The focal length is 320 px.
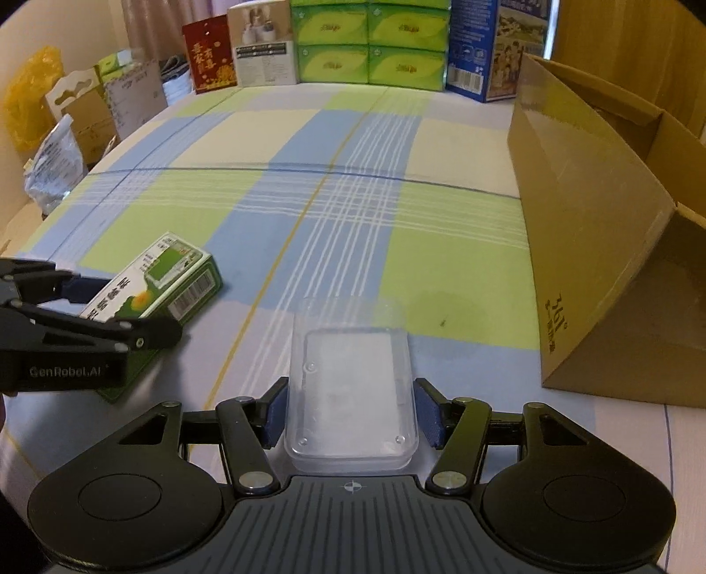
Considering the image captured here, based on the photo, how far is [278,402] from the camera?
0.373 feet

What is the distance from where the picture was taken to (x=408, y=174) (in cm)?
30.5

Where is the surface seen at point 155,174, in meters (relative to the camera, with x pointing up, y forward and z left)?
(0.166, 0.339, 0.246)

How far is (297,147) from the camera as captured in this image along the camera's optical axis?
13.69 inches

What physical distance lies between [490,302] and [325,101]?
41.3 centimetres

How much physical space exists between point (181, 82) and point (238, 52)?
986 millimetres

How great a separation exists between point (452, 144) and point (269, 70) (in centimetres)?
39.8

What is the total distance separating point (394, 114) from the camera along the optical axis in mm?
403

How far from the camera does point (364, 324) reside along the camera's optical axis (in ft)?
0.57

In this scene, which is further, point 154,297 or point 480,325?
point 480,325

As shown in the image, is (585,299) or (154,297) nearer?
(585,299)

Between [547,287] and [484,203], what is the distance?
0.12 metres

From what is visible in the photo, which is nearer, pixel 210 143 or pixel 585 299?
pixel 585 299

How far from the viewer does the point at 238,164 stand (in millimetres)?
331

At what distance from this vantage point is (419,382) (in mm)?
127

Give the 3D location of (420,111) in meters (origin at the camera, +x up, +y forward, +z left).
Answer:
(0.280, 0.411, -0.099)

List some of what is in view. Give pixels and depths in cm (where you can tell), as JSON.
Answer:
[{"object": "cardboard box", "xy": [587, 230], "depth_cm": 13.4}, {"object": "clear plastic case", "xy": [351, 389]}, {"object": "medicine box", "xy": [155, 283], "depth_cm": 18.2}]

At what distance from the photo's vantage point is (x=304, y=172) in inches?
12.26
